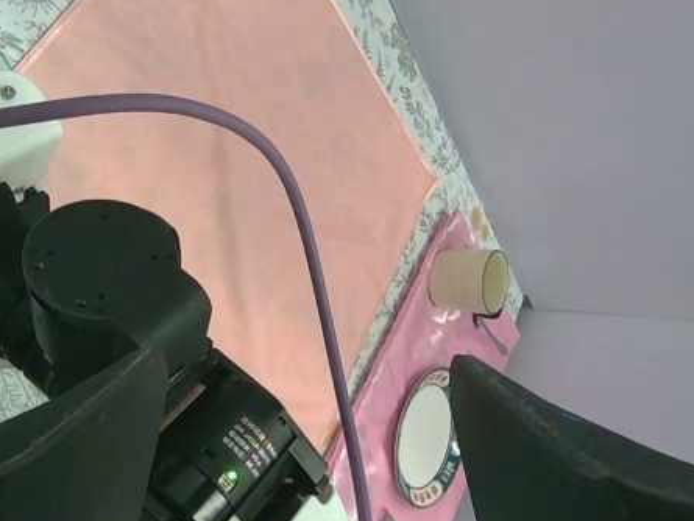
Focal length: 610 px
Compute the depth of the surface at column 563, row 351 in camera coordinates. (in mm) 1114 mm
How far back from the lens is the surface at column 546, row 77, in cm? 80.0 cm
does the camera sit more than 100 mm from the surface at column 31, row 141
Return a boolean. true
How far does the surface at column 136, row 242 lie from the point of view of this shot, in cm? 23.1 cm
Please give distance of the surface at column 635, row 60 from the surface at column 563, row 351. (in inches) 21.7 in
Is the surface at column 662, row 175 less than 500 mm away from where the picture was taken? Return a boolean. false
